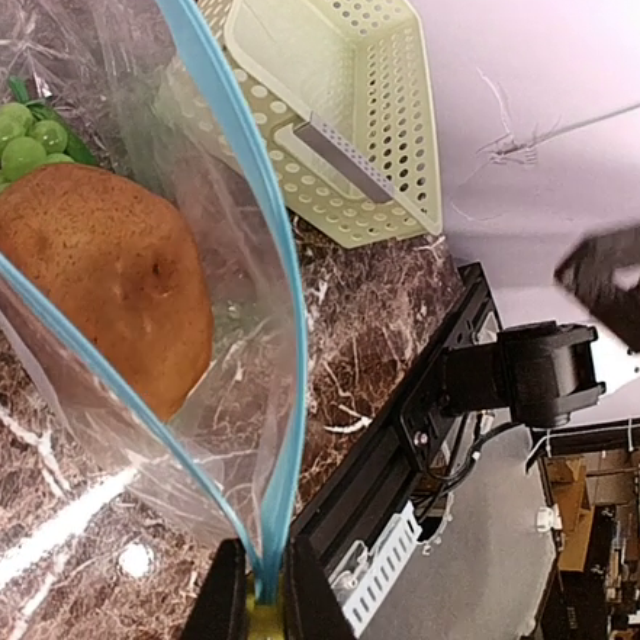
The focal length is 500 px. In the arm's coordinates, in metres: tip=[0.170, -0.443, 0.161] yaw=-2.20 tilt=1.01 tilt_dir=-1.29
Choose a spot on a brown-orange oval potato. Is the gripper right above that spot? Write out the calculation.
Brown-orange oval potato: at (108, 248)
Where the gripper would land: (32, 491)
Offset right in the image ≈ -0.021 m, ignoring height (the point only appears right of the landing spot because of the viewpoint)
Offset up in the image ≈ 0.073 m
Image right, in the arm's axes = (cos(yaw), sin(yaw)) = (cos(-2.20), sin(-2.20)) = (-0.589, -0.808)
Image up, in the arm's axes = (-sin(yaw), cos(yaw)) = (0.808, -0.589)
Move = offset right × image right + offset up × image up = -0.021 × (-0.589, -0.808) + 0.073 × (0.808, -0.589) = (0.071, -0.026) m
Goal = tip + move = (0.170, -0.443) + (0.071, -0.026) = (0.241, -0.469) m
Length of the move = √(0.071² + (-0.026)²) = 0.076 m
Lined up (within 0.02 m)? 0.076 ≥ 0.02, so no
